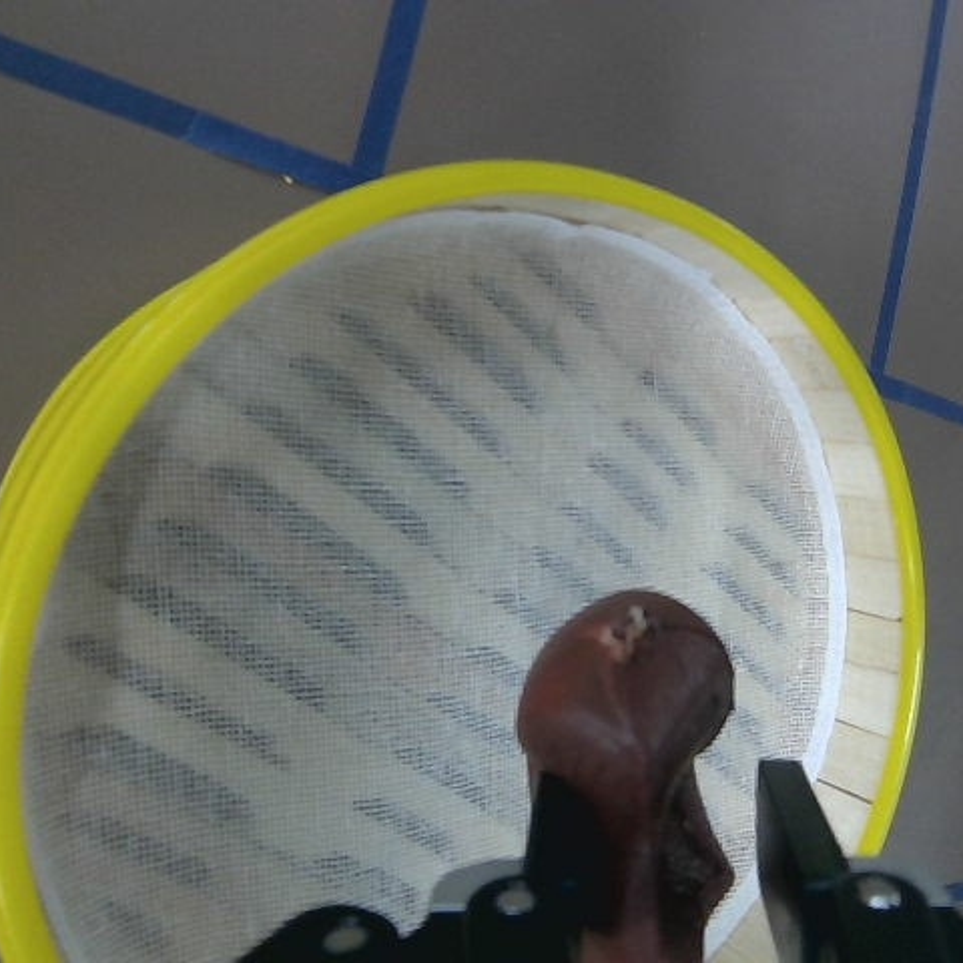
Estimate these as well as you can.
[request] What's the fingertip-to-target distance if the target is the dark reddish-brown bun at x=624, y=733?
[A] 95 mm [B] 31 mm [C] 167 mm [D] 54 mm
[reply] [B] 31 mm
